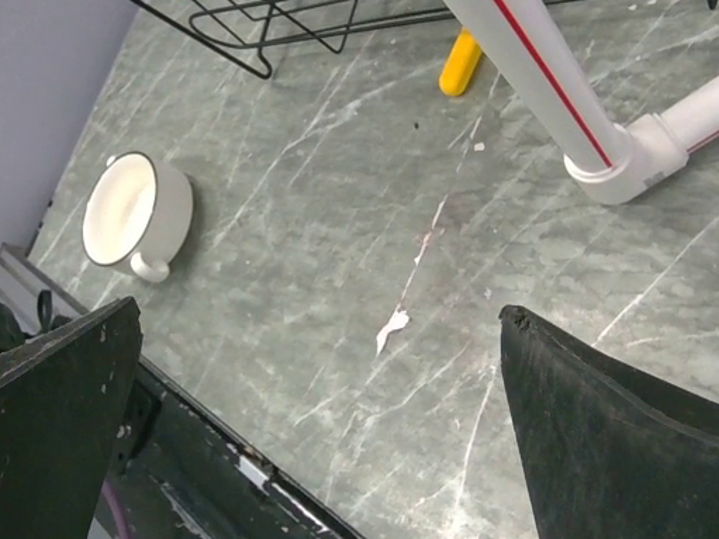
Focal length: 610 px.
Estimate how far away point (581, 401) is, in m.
0.096
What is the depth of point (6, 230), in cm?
75.9
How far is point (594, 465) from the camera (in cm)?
9.2
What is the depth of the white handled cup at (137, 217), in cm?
52.1
